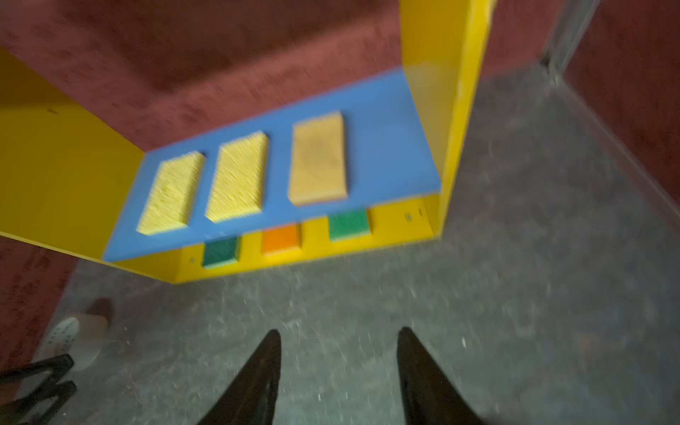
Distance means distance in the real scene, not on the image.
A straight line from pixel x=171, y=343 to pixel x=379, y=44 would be 25 in long.
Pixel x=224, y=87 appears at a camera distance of 20 in.
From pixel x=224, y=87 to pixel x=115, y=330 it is 20 in.
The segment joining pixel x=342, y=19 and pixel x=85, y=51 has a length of 18 in.
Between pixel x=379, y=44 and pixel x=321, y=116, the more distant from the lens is pixel x=379, y=44.
